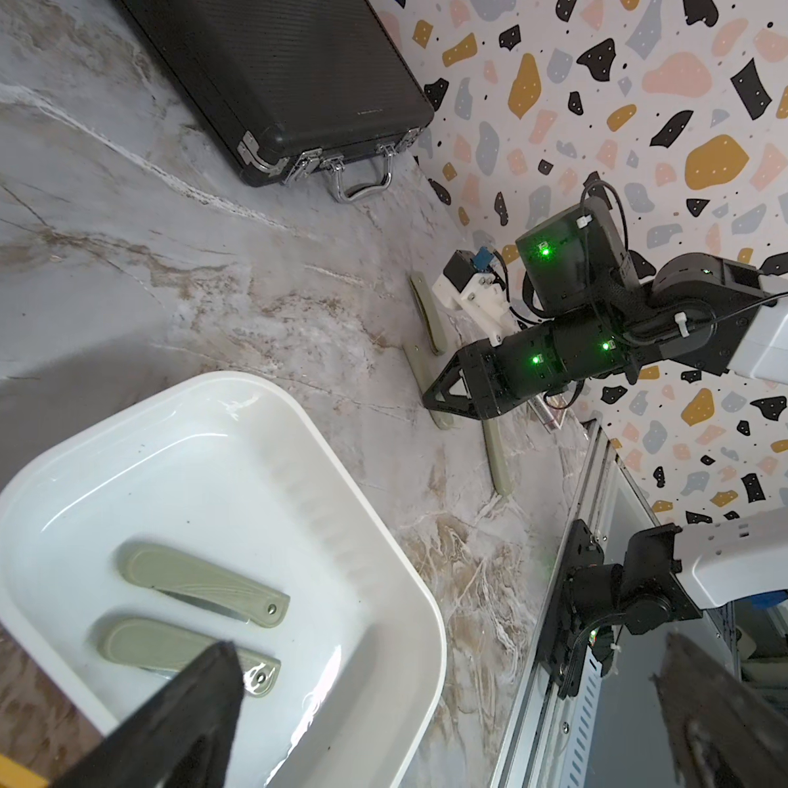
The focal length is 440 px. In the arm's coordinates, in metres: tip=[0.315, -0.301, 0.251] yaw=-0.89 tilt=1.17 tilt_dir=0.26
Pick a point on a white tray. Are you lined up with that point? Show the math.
White tray: at (210, 471)
Where the gripper would land if it went straight down: (155, 679)
Error right in the picture ≈ -0.002 m
Error up in the picture ≈ 0.114 m
Picture right, in the arm's axes = (cos(yaw), sin(yaw)) = (cos(-0.89), sin(-0.89)) = (0.629, -0.777)
Picture up, in the arm's axes = (-sin(yaw), cos(yaw)) = (0.777, 0.629)
Move = error right * picture right + error up * picture up = -0.002 * (0.629, -0.777) + 0.114 * (0.777, 0.629) = (0.087, 0.073) m
New position = tip + move = (0.315, -0.301) + (0.087, 0.073) = (0.402, -0.228) m
Length of the move = sqrt(0.087^2 + 0.073^2) = 0.114 m
Lined up (within 0.02 m)? 0.114 >= 0.02, so no
